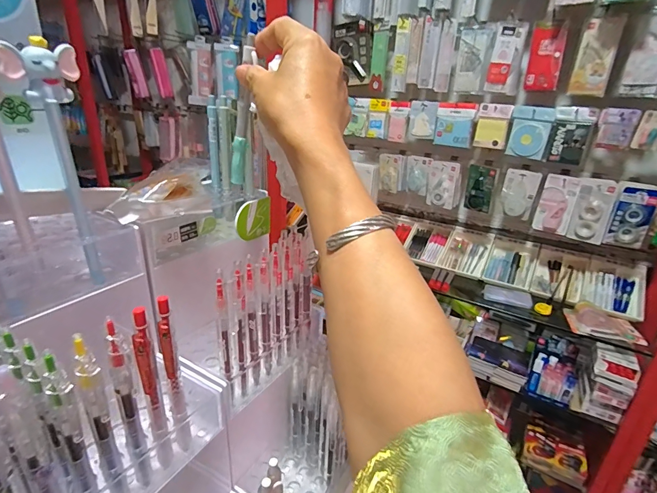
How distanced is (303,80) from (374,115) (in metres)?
0.994

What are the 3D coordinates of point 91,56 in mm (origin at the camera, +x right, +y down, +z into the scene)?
(-1074, -860, 1657)

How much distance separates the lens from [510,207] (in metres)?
1.074

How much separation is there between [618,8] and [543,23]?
152 millimetres

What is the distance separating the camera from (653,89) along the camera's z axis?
827mm

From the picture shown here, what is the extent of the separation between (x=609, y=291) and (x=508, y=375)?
370mm

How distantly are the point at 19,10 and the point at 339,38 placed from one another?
1108 mm

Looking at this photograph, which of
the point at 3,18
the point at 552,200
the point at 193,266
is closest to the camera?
the point at 3,18

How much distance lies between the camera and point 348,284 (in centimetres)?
19.9

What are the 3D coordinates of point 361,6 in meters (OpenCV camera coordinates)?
(0.102, -0.738, 1.123)

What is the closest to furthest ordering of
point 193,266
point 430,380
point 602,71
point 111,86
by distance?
1. point 430,380
2. point 193,266
3. point 602,71
4. point 111,86

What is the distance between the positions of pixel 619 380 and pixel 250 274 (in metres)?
1.034

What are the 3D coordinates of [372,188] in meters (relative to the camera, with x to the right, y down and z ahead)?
(0.157, -0.204, 1.295)

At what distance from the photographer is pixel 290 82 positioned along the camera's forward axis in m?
0.250

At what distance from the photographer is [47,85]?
0.702ft

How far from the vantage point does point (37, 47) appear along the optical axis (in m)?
0.208

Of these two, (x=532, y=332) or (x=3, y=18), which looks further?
(x=532, y=332)

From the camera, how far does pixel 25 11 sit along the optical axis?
0.255 m

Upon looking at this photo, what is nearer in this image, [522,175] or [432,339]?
[432,339]

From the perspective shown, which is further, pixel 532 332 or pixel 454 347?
pixel 532 332

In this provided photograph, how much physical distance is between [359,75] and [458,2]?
33.8 cm

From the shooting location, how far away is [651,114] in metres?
0.847

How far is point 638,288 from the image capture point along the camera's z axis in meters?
1.022
